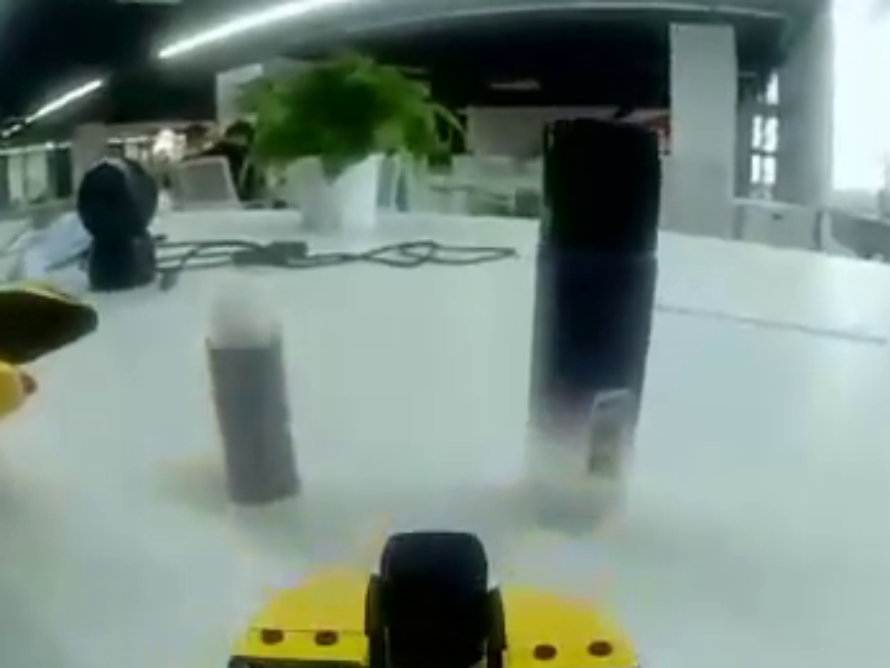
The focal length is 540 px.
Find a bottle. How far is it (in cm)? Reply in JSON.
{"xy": [251, 419], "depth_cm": 16.5}
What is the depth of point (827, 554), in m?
0.133
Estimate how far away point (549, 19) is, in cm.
434.0
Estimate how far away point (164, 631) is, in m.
0.108
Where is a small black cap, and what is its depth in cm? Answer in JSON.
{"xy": [434, 590], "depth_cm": 10.3}
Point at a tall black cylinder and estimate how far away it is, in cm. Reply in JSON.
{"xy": [598, 309], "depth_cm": 14.7}
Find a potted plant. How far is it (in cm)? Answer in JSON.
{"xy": [345, 126], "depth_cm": 76.7}
